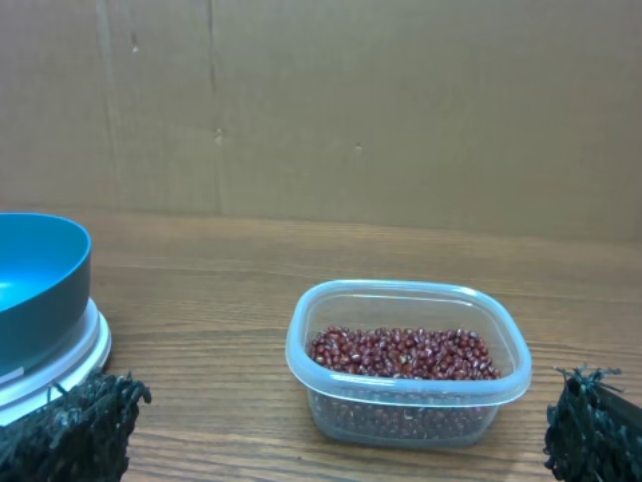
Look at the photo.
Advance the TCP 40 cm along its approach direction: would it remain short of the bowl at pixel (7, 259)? No.
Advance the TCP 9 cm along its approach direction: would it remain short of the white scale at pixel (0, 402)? Yes.
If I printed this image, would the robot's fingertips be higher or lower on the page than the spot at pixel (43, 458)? Higher.
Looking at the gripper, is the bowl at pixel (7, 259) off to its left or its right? Left.
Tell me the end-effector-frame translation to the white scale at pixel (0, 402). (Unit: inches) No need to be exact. Left 9 in, down 5 in, forward 5 in.
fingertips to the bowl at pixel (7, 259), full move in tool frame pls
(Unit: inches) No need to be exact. Left 11 in, down 4 in, forward 10 in.
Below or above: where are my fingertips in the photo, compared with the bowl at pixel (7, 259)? Below.
